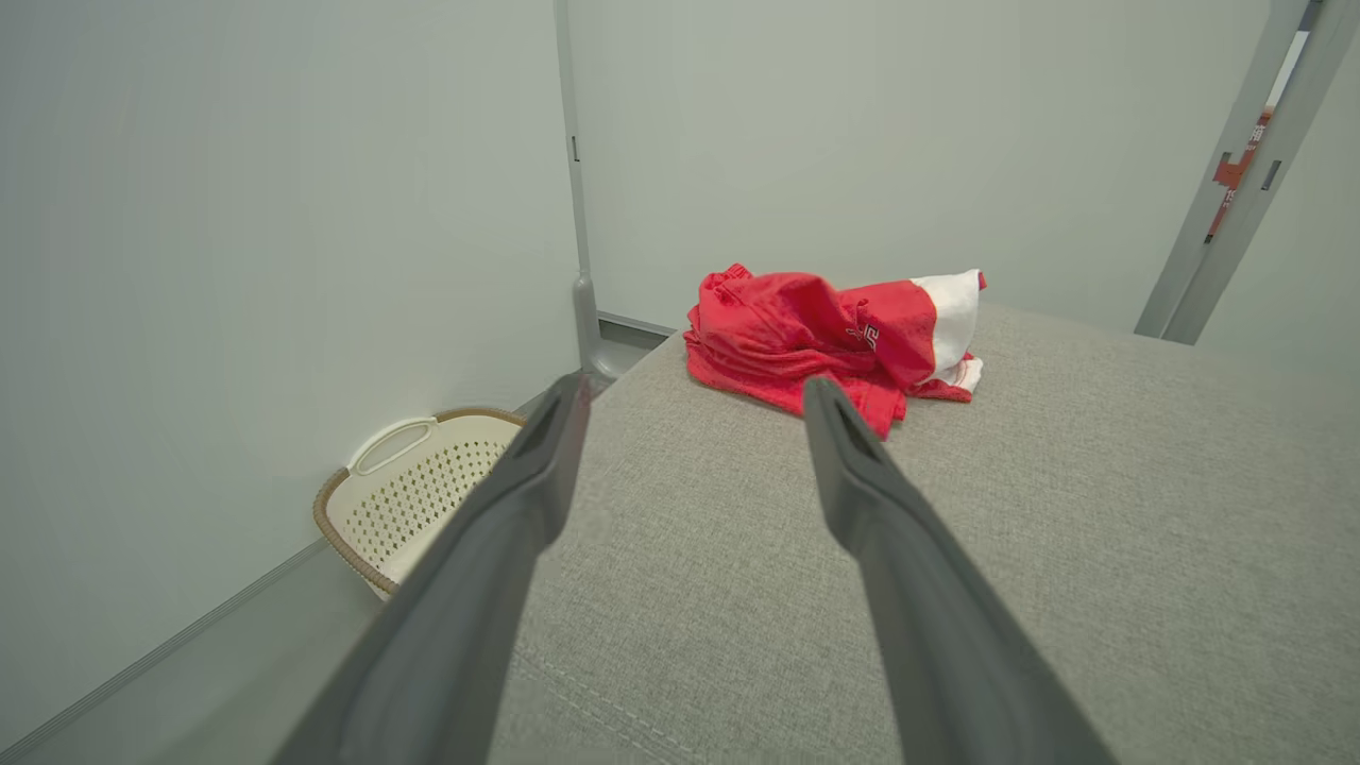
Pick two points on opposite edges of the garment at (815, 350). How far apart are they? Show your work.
Actual size ≈ 19.3 cm
Edge pixels: (687, 347), (970, 355)
Apparent size = √((970 - 687)² + (355 - 347)²) = 283 px
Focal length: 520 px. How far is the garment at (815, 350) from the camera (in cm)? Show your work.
Distance = focal length · actual size / apparent size = 520 · 19.3 / 283 = 35.5 cm
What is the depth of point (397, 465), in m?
0.638
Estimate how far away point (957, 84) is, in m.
0.679
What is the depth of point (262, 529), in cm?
53.0
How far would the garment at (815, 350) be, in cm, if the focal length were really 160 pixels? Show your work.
Distance = focal length · actual size / apparent size = 160 · 19.3 / 283 = 10.9 cm
